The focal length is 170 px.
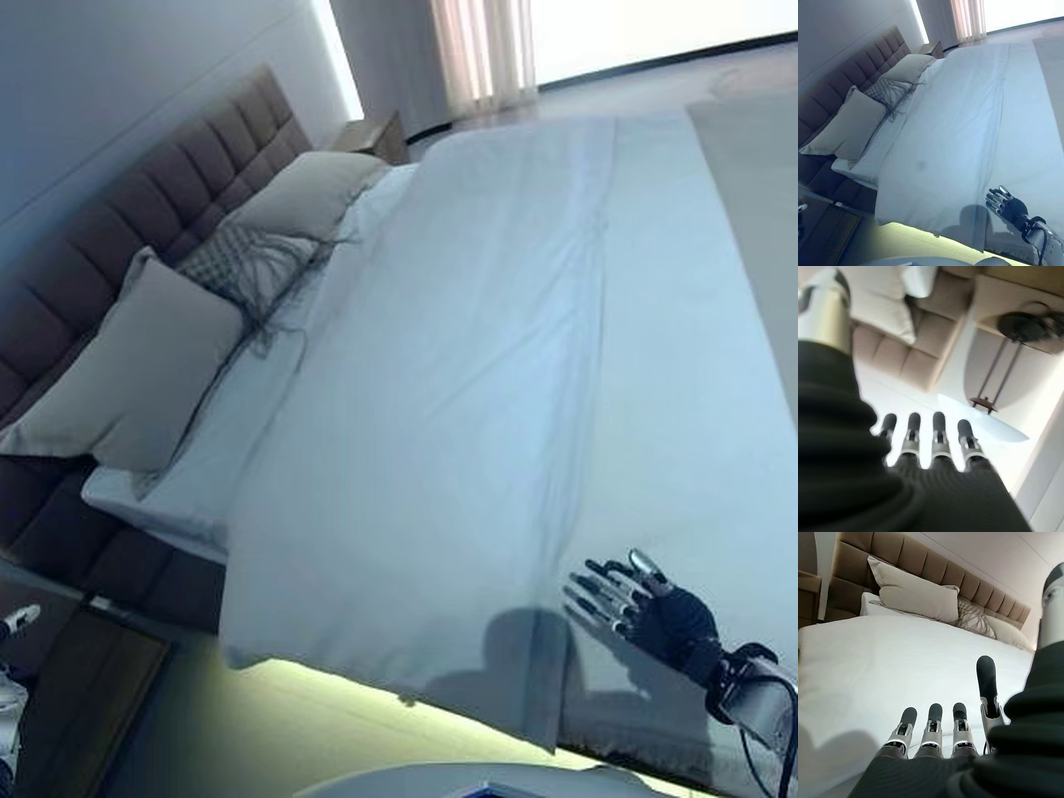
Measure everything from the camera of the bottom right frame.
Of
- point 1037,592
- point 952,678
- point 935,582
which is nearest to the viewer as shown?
point 952,678

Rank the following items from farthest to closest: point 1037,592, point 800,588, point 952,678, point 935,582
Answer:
point 1037,592 > point 935,582 > point 800,588 > point 952,678

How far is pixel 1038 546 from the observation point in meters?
1.630

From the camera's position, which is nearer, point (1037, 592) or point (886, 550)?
point (886, 550)

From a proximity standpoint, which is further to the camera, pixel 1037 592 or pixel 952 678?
pixel 1037 592

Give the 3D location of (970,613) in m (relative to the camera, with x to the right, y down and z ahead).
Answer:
(0.318, -0.406, 1.313)

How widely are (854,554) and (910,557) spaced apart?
1.189ft

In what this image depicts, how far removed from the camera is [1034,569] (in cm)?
178.4

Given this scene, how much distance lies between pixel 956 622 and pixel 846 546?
2.763 ft

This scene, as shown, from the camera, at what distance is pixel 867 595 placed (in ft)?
3.538

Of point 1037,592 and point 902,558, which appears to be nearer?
point 902,558

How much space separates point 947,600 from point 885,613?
53.1 cm

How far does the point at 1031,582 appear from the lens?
186.1cm

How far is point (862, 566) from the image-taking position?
3.786ft

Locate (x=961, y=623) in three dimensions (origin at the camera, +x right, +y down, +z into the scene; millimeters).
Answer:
(242, -317, 1263)

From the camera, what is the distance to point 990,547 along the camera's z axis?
1.524 metres

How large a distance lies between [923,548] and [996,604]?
0.888 m

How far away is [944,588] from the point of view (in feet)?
4.353

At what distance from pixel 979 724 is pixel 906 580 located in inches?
43.51

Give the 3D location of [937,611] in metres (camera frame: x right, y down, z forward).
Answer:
(0.053, -0.379, 1.199)

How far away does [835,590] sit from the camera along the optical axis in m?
1.152

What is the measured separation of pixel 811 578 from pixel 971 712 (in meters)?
1.196

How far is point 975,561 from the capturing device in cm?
154.7
